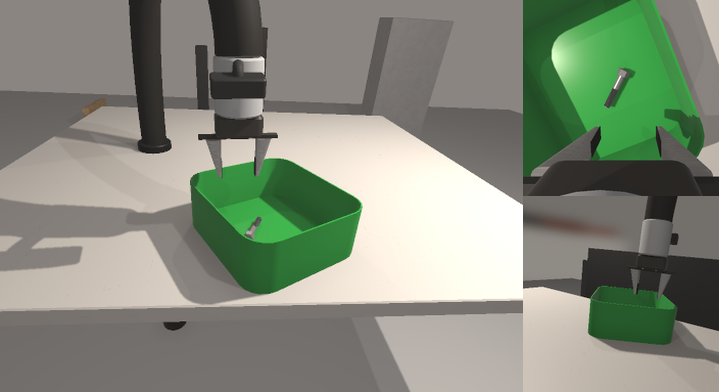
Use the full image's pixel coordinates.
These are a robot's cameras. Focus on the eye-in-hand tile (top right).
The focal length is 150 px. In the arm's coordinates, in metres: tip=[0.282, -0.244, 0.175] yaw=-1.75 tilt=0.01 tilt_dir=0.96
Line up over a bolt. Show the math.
Bolt: pixel (616, 86)
Where the gripper would land: (632, 105)
Offset right in the picture ≈ -0.023 m
Offset up in the picture ≈ 0.033 m
Picture right, in the arm's axes = (cos(yaw), sin(yaw)) = (cos(-1.75), sin(-1.75)) = (-0.178, -0.984)
Picture up, in the arm's axes = (-sin(yaw), cos(yaw)) = (0.984, -0.178)
Move = offset right · picture right + offset up · picture up = -0.023 · (-0.178, -0.984) + 0.033 · (0.984, -0.178) = (0.037, 0.017) m
Target = tip + move = (0.282, -0.244) + (0.037, 0.017) = (0.319, -0.227) m
Distance to move = √(0.037² + 0.017²) = 0.041 m
Lined up already (within 0.02 m)? 0.041 ≥ 0.02, so no
